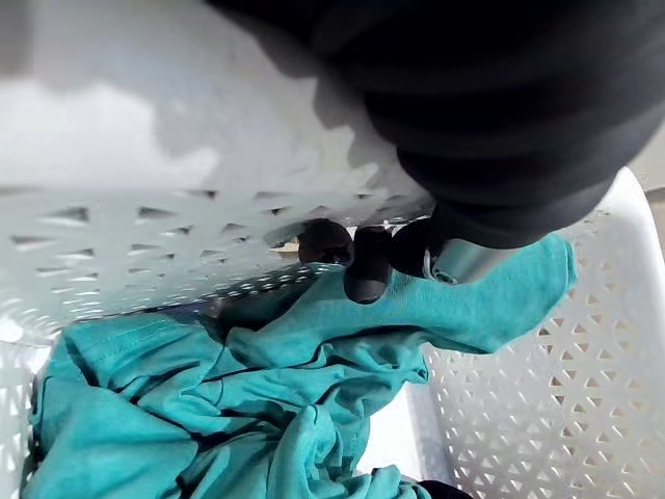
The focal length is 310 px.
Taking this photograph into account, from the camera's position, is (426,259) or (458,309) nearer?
(426,259)

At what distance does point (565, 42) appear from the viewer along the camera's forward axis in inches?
1.38

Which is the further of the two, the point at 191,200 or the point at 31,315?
the point at 31,315

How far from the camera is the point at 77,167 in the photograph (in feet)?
0.14

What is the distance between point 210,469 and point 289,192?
144 millimetres

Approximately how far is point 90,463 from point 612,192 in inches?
10.53

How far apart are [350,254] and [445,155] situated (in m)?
0.04

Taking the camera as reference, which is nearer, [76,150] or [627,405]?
[76,150]

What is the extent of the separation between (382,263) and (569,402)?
0.19m

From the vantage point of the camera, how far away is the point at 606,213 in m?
0.17

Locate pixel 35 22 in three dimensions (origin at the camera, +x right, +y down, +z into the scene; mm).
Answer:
(-29, -22, 29)

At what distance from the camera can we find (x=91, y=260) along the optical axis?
3.00 inches

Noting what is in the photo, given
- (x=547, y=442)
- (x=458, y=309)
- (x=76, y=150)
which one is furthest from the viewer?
(x=547, y=442)

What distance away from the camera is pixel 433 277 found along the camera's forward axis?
0.305 feet

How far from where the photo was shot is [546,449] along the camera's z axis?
0.22 metres

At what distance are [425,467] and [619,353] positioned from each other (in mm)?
158

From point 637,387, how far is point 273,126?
0.24m

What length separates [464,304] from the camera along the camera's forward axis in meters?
0.13

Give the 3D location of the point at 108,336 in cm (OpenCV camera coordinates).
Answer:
(-11.2, 3.7, 15.2)

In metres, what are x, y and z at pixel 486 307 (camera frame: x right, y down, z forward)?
(0.062, 0.021, 0.133)

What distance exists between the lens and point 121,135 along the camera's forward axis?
0.135ft

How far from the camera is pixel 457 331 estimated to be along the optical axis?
14.1 centimetres

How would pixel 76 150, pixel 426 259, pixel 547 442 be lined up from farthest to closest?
pixel 547 442 → pixel 426 259 → pixel 76 150
